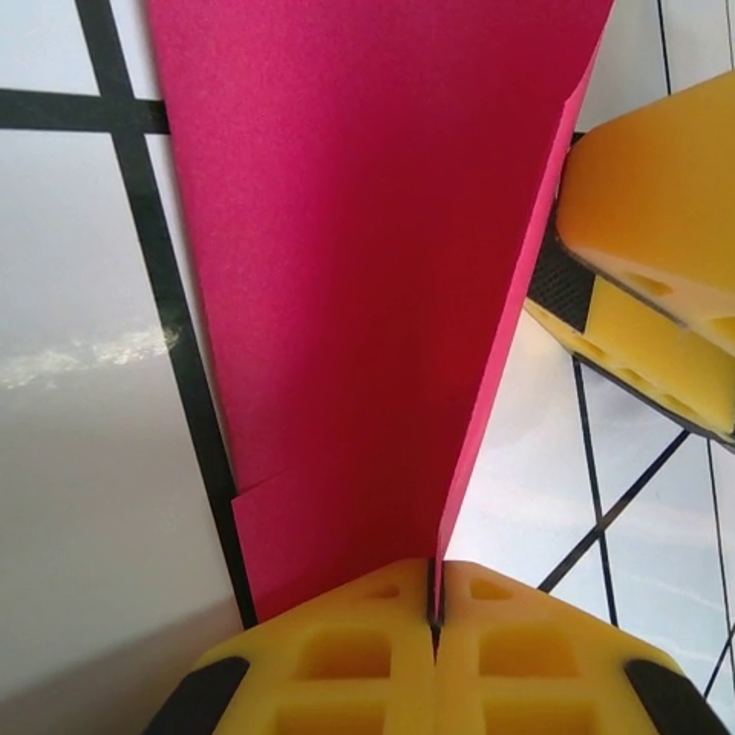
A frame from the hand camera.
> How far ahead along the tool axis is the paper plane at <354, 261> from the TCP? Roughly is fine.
Around 14 mm to go.
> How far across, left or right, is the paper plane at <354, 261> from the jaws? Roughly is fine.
Estimate: 12 mm to the left.
